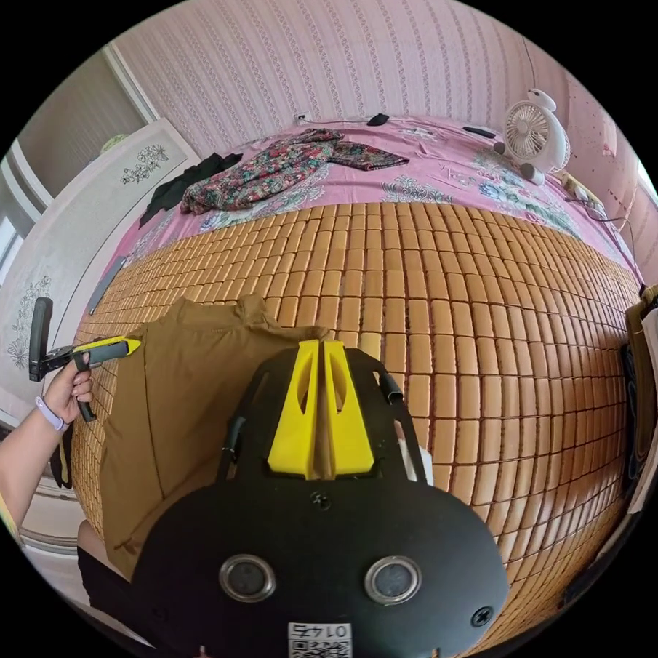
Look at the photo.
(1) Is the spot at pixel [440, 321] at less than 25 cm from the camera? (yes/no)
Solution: yes
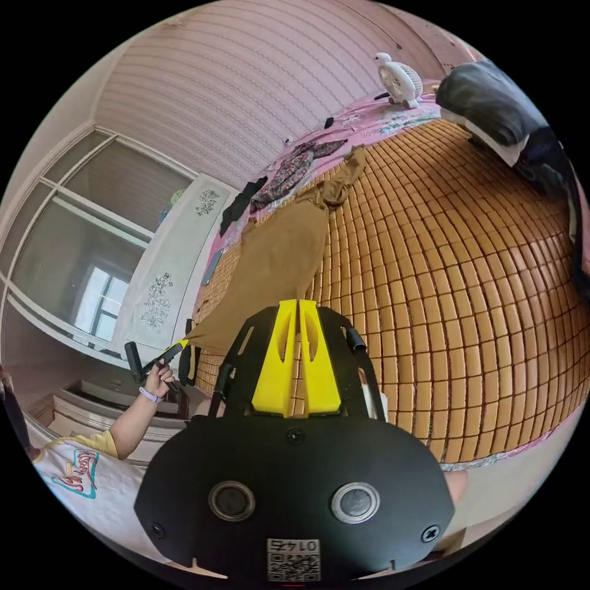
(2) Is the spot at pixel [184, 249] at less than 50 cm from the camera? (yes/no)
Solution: no
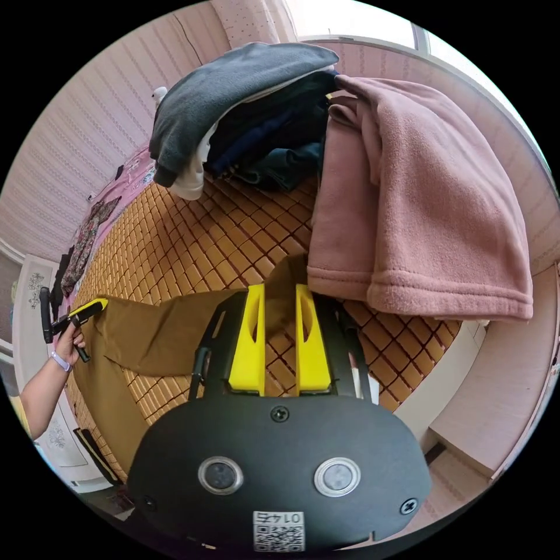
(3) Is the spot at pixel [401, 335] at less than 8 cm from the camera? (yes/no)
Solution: no
